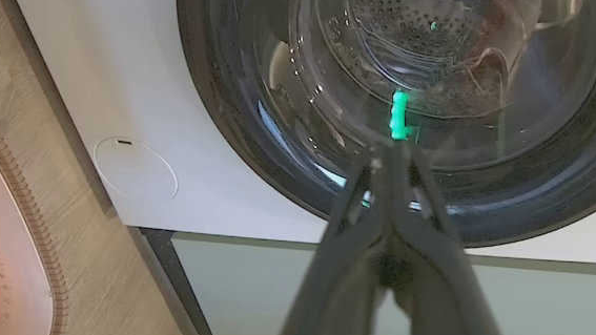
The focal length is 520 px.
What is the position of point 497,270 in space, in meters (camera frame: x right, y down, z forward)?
(0.263, 0.139, 0.671)

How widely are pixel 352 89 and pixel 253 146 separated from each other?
11.8 cm

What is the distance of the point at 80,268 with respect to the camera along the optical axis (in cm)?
78.3

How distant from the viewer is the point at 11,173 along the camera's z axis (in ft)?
1.489

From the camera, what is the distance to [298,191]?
58.1 centimetres

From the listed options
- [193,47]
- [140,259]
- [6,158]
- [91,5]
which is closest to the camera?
[6,158]

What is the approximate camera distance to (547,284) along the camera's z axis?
66.2cm

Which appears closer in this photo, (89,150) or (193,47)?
(193,47)

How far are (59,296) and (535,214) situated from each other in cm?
45.6

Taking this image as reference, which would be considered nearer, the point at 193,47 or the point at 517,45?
the point at 517,45

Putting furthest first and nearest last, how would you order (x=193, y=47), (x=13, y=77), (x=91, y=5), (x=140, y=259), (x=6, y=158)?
(x=140, y=259) > (x=13, y=77) > (x=91, y=5) > (x=193, y=47) > (x=6, y=158)

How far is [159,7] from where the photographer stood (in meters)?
0.525

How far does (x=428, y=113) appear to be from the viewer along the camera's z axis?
1.762ft

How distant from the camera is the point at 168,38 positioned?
0.546 meters

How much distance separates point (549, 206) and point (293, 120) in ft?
0.916

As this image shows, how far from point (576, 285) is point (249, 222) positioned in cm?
43.8

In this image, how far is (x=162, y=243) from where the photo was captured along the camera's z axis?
83.9 centimetres

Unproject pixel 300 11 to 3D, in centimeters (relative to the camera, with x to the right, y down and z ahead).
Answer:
(0.1, -14.7, 48.1)

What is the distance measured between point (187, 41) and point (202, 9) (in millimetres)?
38

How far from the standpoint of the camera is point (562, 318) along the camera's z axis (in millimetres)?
707

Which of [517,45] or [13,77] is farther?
[13,77]

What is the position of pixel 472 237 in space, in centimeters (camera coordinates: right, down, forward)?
(19.1, 8.0, 56.1)

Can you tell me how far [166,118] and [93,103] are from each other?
94 mm
